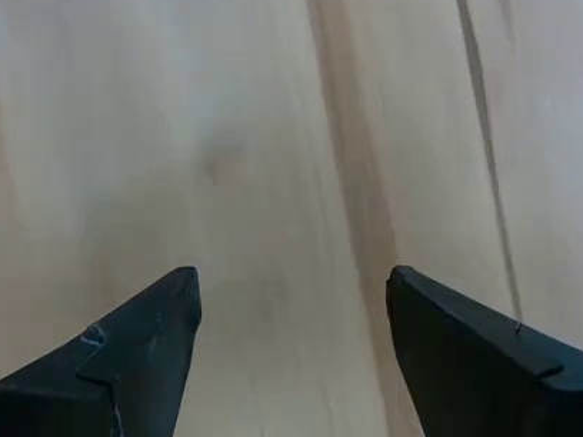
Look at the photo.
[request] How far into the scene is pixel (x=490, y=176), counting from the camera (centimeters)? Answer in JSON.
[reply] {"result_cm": 14.3}
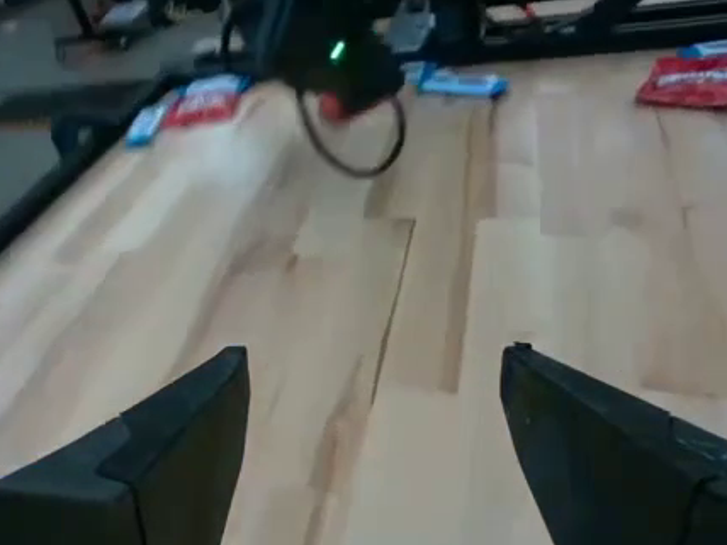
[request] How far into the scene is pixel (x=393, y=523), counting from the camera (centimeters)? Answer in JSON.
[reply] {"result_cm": 24.3}
